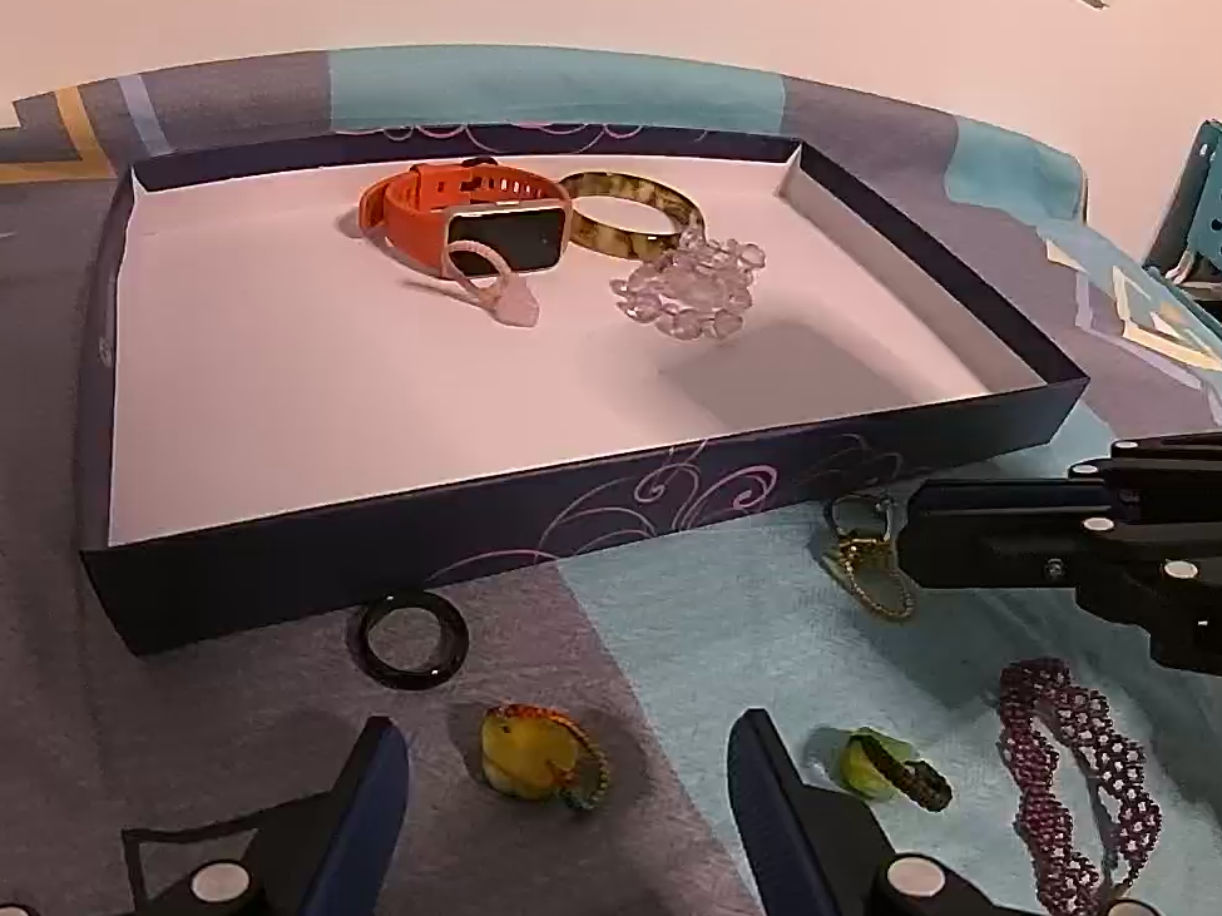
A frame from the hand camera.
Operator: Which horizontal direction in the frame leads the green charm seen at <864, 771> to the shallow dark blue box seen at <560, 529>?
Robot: left
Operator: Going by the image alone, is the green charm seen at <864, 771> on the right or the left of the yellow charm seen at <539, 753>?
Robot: right
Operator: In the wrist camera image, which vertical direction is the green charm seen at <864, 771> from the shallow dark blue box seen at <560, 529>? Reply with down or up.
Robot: down
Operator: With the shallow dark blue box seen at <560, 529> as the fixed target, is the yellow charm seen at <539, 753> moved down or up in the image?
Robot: up
